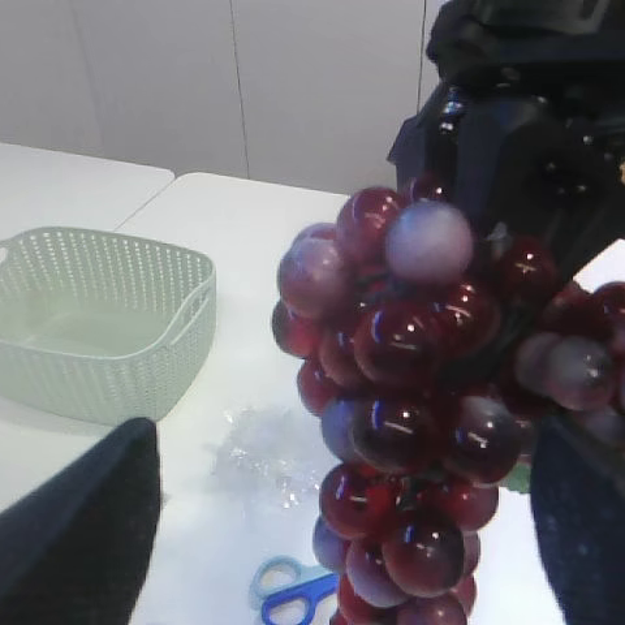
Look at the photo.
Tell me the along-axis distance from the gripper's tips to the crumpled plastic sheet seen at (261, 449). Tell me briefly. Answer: 327 mm forward.
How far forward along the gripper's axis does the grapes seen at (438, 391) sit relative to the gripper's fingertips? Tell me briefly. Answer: Close to 39 mm.
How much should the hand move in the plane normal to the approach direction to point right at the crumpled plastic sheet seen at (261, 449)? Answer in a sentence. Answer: It's 62 mm left and 227 mm down in the gripper's frame.
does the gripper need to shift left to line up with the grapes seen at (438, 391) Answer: nope
